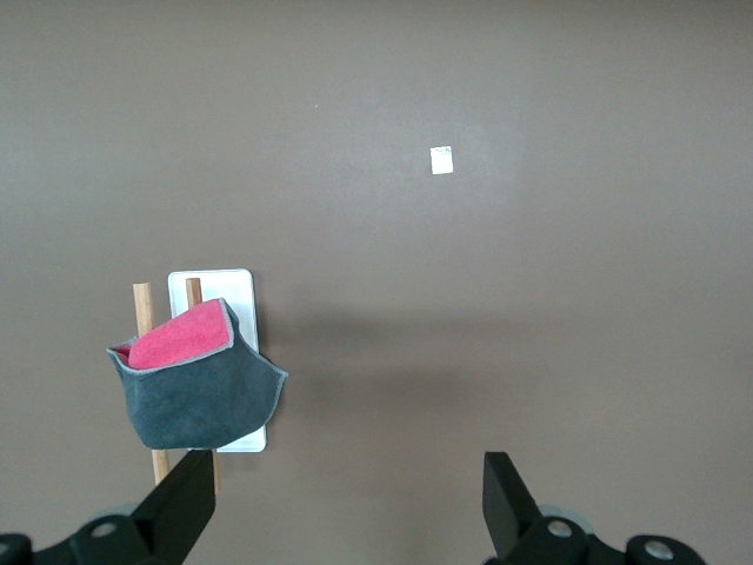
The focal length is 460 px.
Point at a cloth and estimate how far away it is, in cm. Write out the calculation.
Pixel: (200, 389)
Endpoints: (129, 415), (256, 353)
Apparent size = √((256 − 129)² + (415 − 353)²) = 141 px
Physical size ≈ 14.8 cm
Depth = focal length × physical size / apparent size = 460 × 14.8 / 141 = 48.3 cm
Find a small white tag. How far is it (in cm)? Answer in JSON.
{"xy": [440, 153], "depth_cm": 53.8}
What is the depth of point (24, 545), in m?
0.10
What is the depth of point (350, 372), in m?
0.58
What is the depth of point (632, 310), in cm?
55.1
